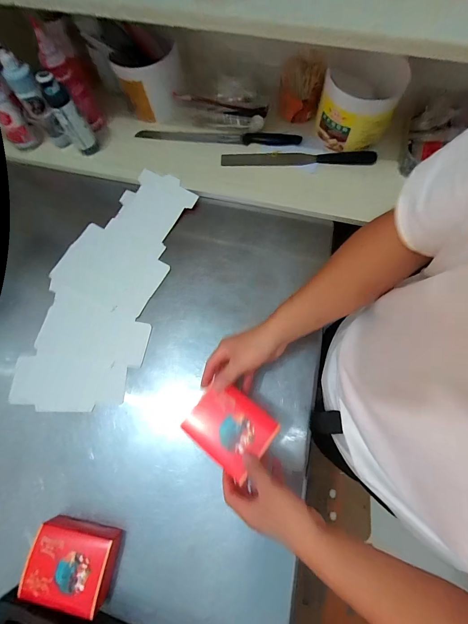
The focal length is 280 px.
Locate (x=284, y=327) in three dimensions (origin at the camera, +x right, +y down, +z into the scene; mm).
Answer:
(66, 20, 367)

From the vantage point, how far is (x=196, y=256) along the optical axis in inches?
22.30

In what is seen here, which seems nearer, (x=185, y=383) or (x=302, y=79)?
(x=185, y=383)

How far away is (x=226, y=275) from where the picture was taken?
54.3 cm

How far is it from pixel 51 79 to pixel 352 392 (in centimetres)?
66.8

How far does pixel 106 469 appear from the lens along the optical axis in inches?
18.46

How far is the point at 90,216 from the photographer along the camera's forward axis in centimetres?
76.6

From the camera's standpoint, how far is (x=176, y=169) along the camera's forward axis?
60.5 cm

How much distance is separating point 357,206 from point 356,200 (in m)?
0.01

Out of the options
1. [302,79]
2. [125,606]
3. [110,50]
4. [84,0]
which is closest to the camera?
[84,0]

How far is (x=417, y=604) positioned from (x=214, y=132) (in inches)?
30.58

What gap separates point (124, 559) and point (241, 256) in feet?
1.74

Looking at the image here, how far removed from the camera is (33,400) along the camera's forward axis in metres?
0.49

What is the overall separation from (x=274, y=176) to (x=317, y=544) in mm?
620

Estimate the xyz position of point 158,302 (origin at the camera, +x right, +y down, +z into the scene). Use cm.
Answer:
(-14.5, -1.8, 54.3)

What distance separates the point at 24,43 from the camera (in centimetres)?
46.2

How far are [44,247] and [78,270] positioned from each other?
0.28 metres

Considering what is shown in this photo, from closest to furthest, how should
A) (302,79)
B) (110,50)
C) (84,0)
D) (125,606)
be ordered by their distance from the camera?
1. (84,0)
2. (125,606)
3. (110,50)
4. (302,79)

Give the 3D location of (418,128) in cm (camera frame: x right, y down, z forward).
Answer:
(36.9, -36.6, 56.4)

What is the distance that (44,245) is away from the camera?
0.74m

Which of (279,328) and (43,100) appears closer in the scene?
(279,328)

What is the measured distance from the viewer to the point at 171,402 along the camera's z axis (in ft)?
1.63

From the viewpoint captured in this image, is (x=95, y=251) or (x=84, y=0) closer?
(x=84, y=0)
